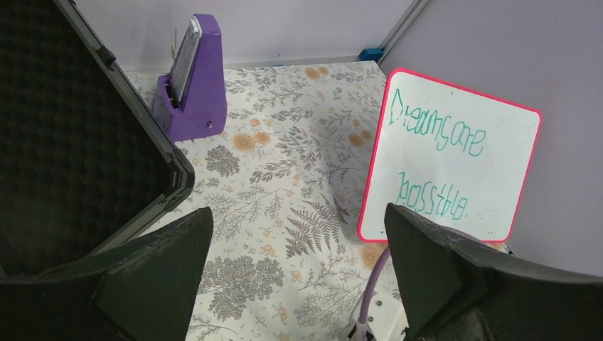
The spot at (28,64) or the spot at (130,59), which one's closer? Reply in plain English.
The closer one is the spot at (28,64).
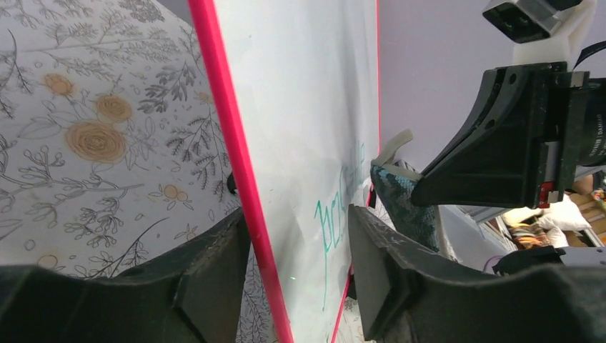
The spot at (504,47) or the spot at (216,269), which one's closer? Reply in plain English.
The closer one is the spot at (216,269).
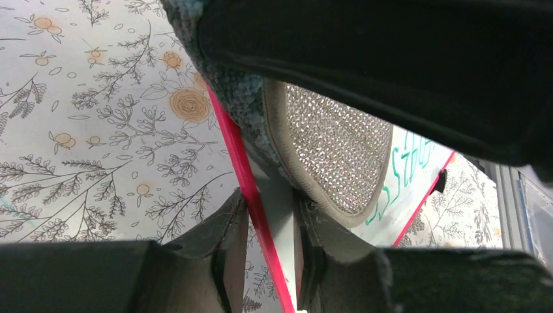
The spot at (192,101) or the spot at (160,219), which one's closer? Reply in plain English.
The closer one is the spot at (160,219).
